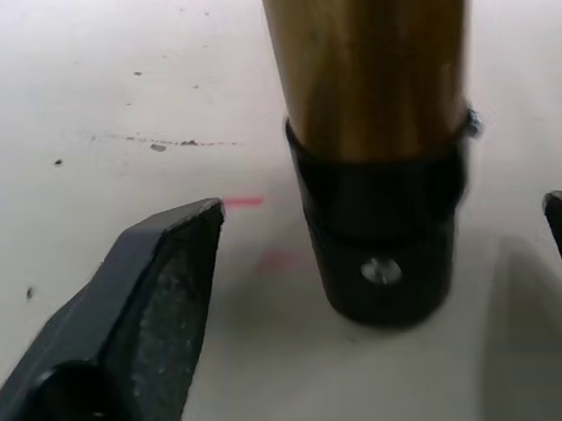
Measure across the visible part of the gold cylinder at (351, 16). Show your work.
Actual size ≈ 2.6 cm
Edges: (267, 16), (462, 16)
Apparent size = 462 - 267 = 195 px
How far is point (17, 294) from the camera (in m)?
0.099
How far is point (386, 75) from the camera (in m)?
0.062
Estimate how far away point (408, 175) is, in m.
0.071
